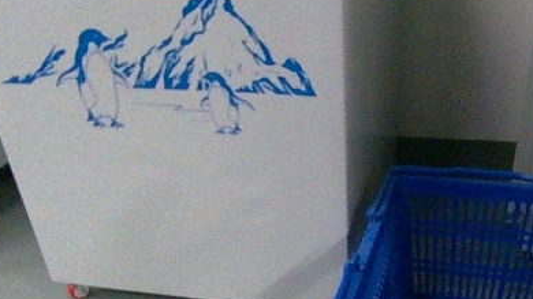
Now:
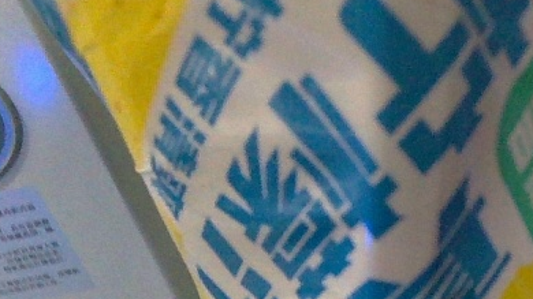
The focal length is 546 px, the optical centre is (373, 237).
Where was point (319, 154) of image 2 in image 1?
out of view
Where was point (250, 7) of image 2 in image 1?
out of view
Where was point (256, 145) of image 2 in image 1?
out of view
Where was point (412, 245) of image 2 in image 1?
out of view
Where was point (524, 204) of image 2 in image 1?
out of view
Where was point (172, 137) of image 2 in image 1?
out of view
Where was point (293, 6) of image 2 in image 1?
out of view
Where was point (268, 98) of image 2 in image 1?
out of view
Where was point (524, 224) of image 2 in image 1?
out of view
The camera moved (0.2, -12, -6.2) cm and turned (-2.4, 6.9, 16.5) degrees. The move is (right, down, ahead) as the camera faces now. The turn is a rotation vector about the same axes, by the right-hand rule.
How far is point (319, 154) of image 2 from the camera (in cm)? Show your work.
Same point in image 1: out of view, so can't triangulate
Depth by eye: about 5.4 cm
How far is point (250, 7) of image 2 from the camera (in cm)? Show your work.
Same point in image 1: out of view, so can't triangulate
Depth by eye: about 5.1 cm
